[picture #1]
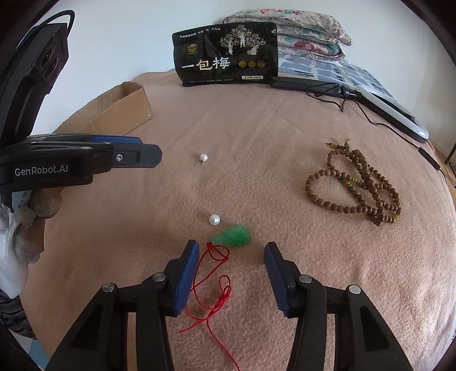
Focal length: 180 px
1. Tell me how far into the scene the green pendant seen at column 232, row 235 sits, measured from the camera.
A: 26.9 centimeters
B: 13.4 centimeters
B: 13.4 centimeters
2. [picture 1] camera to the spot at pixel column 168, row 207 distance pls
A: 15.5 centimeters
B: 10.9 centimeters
A: 15.5 centimeters
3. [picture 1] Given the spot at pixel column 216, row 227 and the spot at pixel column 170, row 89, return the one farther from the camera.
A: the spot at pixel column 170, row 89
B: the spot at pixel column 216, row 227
A: the spot at pixel column 170, row 89
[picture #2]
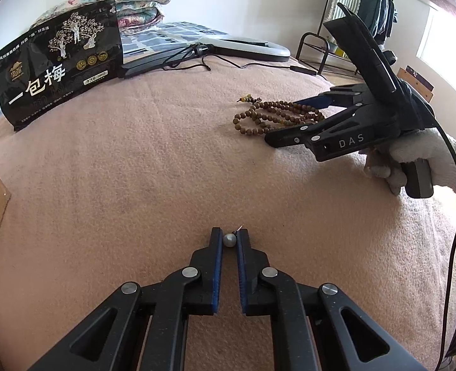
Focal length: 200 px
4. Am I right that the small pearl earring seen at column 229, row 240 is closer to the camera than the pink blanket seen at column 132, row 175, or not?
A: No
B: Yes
B: Yes
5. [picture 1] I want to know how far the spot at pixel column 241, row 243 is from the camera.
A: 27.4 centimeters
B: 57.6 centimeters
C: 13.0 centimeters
C: 13.0 centimeters
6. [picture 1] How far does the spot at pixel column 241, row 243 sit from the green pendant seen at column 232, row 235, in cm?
0.9 centimeters.
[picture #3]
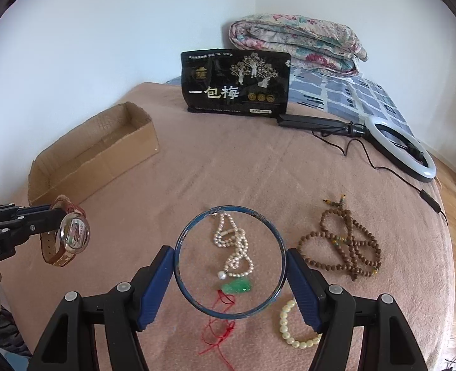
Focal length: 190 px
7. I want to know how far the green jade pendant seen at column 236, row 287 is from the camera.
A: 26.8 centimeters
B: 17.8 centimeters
B: 17.8 centimeters
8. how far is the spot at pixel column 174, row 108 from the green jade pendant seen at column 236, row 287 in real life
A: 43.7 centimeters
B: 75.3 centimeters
A: 43.7 centimeters
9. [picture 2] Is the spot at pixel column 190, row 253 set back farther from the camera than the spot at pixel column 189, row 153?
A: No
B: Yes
A: No
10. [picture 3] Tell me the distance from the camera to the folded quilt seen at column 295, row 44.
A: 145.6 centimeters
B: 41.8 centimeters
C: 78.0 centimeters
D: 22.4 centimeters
C: 78.0 centimeters
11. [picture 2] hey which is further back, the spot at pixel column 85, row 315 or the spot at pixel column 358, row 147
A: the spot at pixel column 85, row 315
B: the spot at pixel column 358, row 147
B: the spot at pixel column 358, row 147
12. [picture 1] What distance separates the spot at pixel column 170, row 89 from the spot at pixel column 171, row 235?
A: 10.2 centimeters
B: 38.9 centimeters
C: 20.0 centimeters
B: 38.9 centimeters
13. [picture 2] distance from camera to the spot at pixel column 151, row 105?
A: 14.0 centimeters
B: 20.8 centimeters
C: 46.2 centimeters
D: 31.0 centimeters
B: 20.8 centimeters
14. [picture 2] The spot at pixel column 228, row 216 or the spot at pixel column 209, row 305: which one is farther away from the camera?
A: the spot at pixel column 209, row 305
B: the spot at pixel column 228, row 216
B: the spot at pixel column 228, row 216
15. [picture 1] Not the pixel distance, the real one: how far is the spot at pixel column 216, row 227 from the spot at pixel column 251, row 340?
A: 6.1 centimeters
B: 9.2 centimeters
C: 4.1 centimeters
B: 9.2 centimeters
